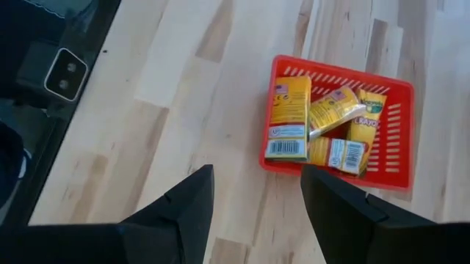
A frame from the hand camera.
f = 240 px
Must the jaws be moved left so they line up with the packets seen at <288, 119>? Nope.
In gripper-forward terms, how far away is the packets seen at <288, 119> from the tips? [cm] 11.7 centimeters.
